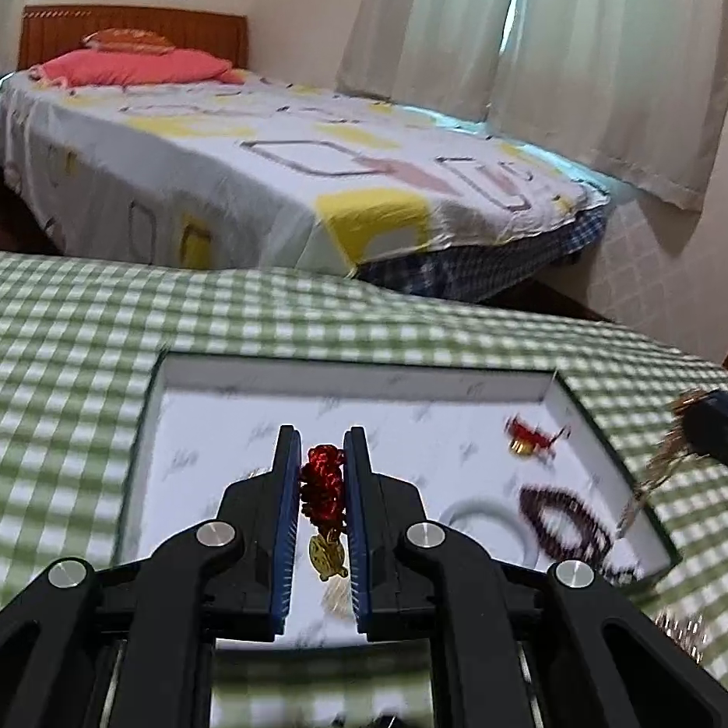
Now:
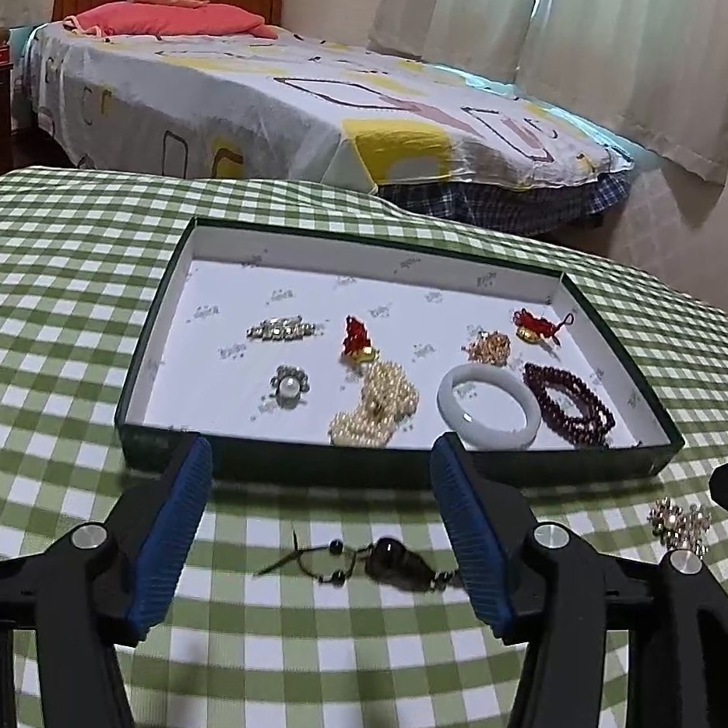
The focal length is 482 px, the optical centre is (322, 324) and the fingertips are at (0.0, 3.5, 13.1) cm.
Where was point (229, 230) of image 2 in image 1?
[202, 361]
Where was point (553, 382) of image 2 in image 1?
[549, 505]
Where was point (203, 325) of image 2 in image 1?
[182, 478]
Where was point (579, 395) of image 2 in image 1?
[576, 515]
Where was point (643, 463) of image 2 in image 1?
[642, 582]
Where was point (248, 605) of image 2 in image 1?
out of view
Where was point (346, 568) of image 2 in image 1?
out of view
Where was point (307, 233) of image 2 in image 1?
[285, 360]
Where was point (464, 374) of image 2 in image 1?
[459, 510]
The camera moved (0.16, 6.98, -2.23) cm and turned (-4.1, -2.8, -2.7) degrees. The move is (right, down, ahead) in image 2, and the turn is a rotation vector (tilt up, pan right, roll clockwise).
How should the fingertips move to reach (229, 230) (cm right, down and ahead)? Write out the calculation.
Match in image 1: (202, 361)
Lens distortion: small
With the camera's turn undone = (202, 361) rotated by (4.1, 2.8, 2.7) degrees = (226, 321)
Shift in y = 321 - 230 = 91 px
Pixels from centre = 321 - 324 = -3 px
Depth = (focal length * move down - pixels from centre * move ahead) / shift = (482 * 6.98 - (-3) * (-2.23)) / 91 = (3364.36 - 6.69) / 91 = 3357.67 / 91 = 36.9 cm
Right of the camera ≈ -7.4 cm
Down from the camera ≈ -7.4 cm
From the fingertips = (right, down, depth) - fingertips = (-7.4, -7.4, 36.9) - (0.0, 3.5, 13.1) = (-7.4, -10.9, 23.8) cm
Between the fingers? no
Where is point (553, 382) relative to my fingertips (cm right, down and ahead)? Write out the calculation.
Match in image 1: (549, 505)
Lens distortion: too large to triangulate
Depth by eye ≈ 31.5 cm
Right of the camera ≈ 16.5 cm
Down from the camera ≈ 4.2 cm
From the fingertips = (right, down, depth) - fingertips = (16.5, 4.2, 31.5) - (0.0, 3.5, 13.1) = (16.5, 0.7, 18.4) cm
Between the fingers? no
